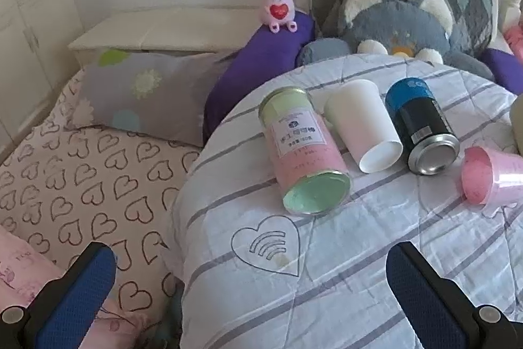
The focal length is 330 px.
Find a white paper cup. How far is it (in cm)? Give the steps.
Location: (355, 108)
Endpoints: (340, 85), (392, 164)
Size in the image = √((392 − 340)² + (164 − 85)²) = 95 px
Real size ≈ 10.4 cm
Depth = focal length × real size / size in the image = 330 × 10.4 / 95 = 36.1 cm
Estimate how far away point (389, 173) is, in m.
0.339
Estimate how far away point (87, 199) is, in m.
0.903
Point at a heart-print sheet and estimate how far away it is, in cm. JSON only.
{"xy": [71, 187], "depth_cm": 94.4}
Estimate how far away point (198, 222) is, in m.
0.320
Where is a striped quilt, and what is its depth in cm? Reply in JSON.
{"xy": [310, 341], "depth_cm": 22.2}
